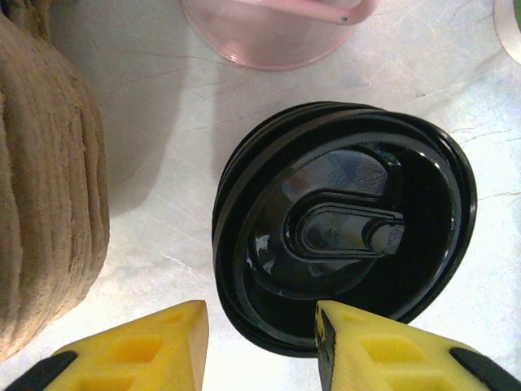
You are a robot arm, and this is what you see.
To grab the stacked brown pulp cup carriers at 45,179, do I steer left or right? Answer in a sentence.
The stacked brown pulp cup carriers at 45,179 lies to the gripper's left.

